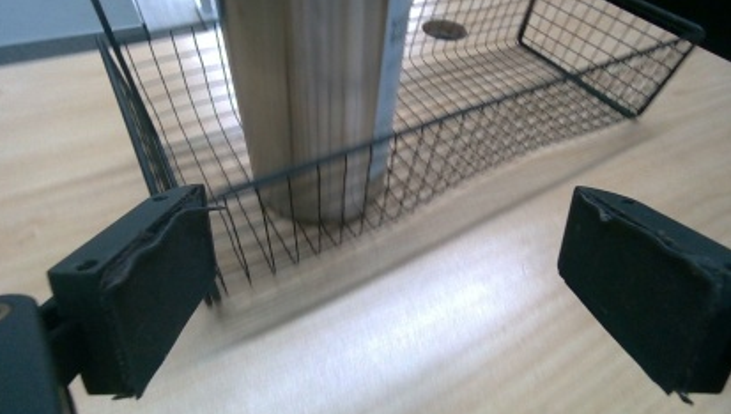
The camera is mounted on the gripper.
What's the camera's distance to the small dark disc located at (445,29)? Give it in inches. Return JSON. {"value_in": 16.3}
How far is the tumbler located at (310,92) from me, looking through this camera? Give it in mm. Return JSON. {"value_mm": 168}
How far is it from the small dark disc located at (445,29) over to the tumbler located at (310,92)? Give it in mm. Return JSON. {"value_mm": 304}
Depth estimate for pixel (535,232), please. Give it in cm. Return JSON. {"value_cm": 24.4}
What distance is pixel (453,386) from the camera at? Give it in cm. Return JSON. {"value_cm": 18.2}
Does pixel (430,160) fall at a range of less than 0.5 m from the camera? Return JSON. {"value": true}
